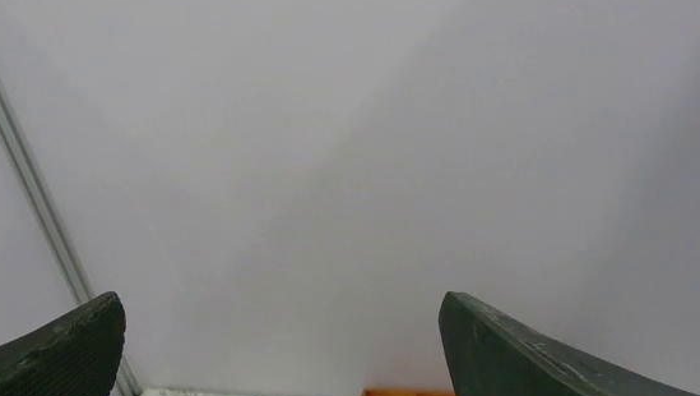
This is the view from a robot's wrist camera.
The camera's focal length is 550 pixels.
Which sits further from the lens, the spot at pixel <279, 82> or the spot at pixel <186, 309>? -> spot at pixel <186, 309>
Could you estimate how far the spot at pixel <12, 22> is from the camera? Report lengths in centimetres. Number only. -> 81.7
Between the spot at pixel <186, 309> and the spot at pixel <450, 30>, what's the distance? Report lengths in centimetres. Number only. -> 63.6
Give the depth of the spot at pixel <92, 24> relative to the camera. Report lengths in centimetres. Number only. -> 78.1
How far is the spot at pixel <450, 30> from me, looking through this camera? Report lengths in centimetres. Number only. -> 65.7
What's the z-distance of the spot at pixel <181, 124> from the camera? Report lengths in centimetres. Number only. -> 80.5
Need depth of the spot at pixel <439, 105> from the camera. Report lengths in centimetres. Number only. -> 69.4
